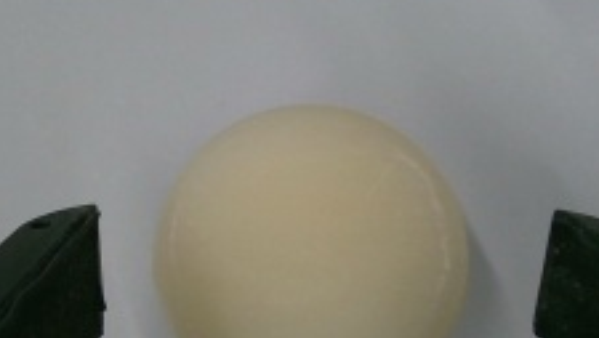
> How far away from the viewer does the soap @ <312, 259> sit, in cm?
11.1 centimeters from the camera.
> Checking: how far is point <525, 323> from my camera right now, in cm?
Close to 14.5 centimeters.
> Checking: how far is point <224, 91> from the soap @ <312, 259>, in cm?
My estimate is 7.4 centimeters.
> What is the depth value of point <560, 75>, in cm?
I'd say 16.8 centimeters.
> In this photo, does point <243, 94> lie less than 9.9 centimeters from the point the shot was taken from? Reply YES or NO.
NO
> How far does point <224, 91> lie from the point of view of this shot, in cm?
16.9 centimeters.
